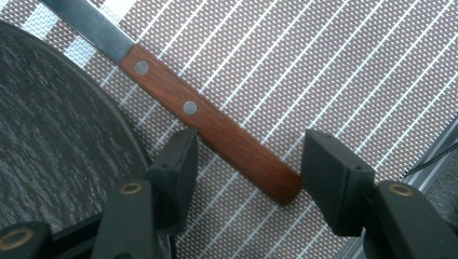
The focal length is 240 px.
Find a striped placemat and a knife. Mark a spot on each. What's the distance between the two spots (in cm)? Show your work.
Striped placemat: at (347, 70), depth ≈ 10.9 cm
Knife: at (210, 130), depth ≈ 10.6 cm
Difference across the image ≈ 7.0 cm
Depth difference = 10.9 - 10.6 = 0.3 cm
Distance = sqrt(difference across the image^2 + depth difference^2) = sqrt(7.0^2 + 0.3^2) = 7.0 cm
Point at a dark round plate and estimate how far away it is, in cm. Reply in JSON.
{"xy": [48, 134], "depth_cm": 9.7}
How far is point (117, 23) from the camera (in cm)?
10.8
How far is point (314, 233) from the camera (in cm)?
11.4
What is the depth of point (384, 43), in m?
0.109
